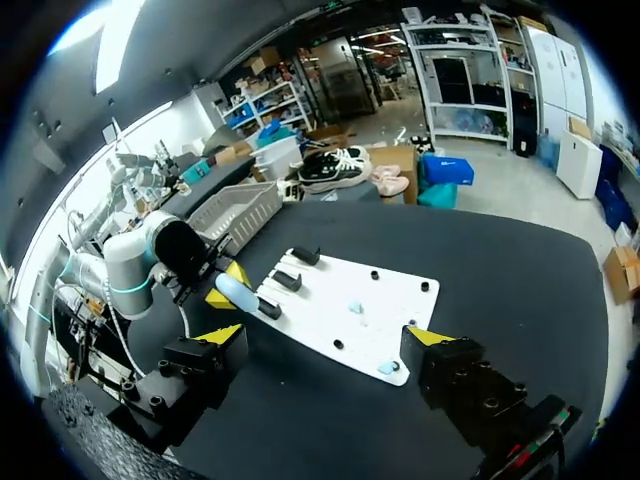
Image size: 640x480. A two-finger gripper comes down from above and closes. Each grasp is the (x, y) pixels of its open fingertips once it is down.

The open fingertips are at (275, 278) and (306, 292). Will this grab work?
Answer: Yes

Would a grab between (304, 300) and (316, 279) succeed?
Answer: No

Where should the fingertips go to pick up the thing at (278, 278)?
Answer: [[283, 294], [296, 274]]

